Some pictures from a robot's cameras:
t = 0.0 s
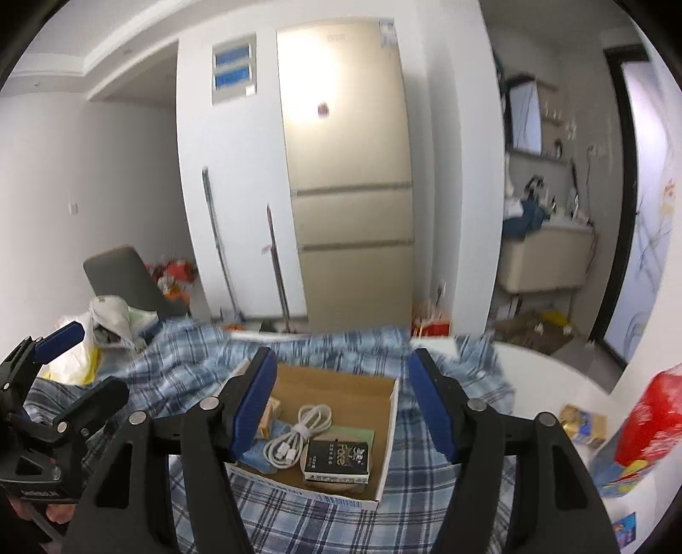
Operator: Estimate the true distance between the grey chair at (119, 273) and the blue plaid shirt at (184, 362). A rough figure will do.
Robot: ~73 cm
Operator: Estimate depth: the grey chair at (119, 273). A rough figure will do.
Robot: ~78 cm
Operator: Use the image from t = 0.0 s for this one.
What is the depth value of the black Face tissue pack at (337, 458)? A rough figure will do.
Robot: ~22 cm
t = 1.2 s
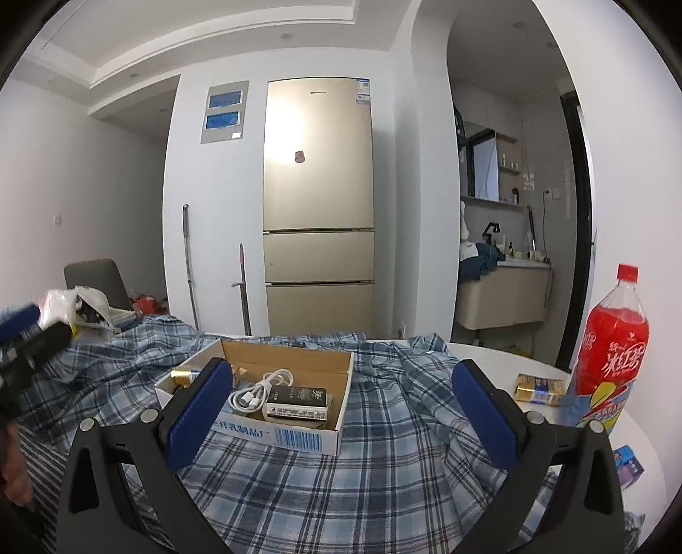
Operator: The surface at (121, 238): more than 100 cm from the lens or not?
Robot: yes
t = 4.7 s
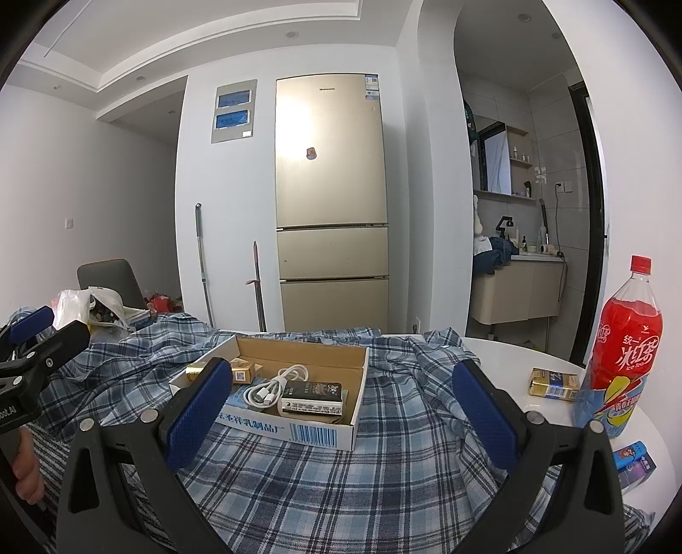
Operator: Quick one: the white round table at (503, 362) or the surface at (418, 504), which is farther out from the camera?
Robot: the white round table at (503, 362)
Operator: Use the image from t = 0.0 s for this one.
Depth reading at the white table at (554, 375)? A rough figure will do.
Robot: ~32 cm
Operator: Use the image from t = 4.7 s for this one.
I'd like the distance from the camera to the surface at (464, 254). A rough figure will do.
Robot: ~129 cm
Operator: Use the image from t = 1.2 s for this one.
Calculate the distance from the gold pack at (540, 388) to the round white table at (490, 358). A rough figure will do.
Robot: ~16 cm
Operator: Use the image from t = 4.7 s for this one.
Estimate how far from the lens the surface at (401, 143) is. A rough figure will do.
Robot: ~157 cm
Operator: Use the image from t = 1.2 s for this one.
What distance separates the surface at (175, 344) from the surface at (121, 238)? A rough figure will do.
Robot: ~299 cm
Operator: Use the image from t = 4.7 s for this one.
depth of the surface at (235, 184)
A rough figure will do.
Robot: ~160 cm
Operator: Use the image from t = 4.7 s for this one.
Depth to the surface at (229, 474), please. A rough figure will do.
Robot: ~19 cm
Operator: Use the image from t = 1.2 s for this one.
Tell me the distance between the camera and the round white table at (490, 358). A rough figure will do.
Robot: ~43 cm
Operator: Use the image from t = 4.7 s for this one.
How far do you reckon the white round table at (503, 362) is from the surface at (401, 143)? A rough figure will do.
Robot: ~162 cm
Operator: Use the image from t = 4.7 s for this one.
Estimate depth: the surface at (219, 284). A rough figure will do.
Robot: ~174 cm
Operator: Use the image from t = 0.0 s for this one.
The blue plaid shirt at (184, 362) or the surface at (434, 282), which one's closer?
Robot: the blue plaid shirt at (184, 362)
